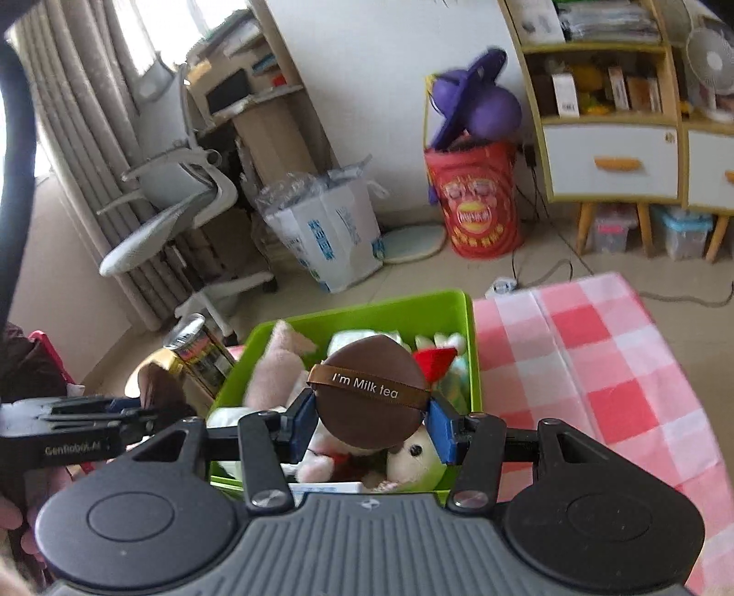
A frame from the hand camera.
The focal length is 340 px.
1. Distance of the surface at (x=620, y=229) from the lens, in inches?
29.4 inches
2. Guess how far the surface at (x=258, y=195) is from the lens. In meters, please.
1.182 meters
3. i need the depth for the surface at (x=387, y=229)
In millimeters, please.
1362 millimeters
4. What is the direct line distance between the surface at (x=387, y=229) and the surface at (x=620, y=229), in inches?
35.0 inches
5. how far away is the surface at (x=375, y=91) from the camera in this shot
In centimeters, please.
101.3 centimeters
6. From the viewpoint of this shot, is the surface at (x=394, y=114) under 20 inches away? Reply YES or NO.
NO
